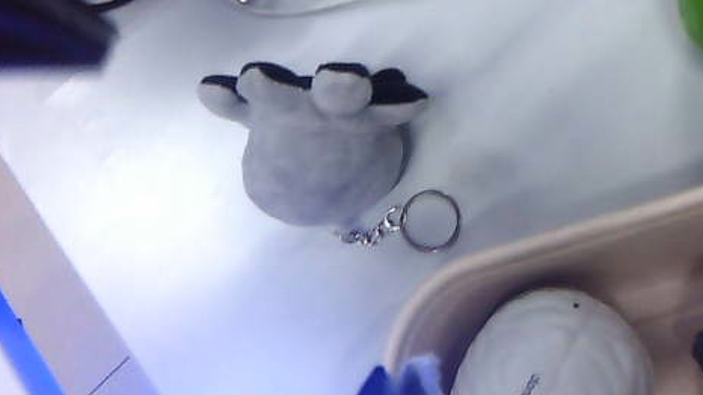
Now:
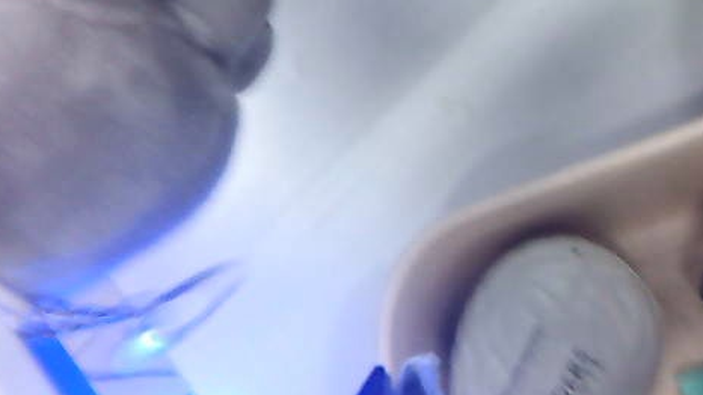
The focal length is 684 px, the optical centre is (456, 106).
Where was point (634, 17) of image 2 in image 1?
[638, 91]
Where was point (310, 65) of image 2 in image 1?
hidden
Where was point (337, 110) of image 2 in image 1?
hidden
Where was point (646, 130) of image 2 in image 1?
[650, 199]
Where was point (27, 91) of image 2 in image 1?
moved
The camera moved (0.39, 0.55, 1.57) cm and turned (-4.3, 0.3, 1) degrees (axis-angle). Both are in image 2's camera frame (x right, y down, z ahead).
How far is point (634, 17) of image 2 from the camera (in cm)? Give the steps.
Same point in image 1: (638, 91)
Lens distortion: small
With the camera's turn undone = (638, 91) rotated by (4.3, -0.3, -1) degrees = (634, 36)
Disparity in y = 36 − 17 = 19 px
Pixels from centre = 36 − 106 = -70 px
Depth = (focal length × move down − pixels from centre × move ahead) / disparity = (684 × 0.55 − (-70) × 1.57) / 19 = (376.2 − (-109.9)) / 19 = 486.1 / 19 = 25.6 cm
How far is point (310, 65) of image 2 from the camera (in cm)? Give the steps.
Same point in image 1: hidden, so can't triangulate
Depth ≈ 28.8 cm
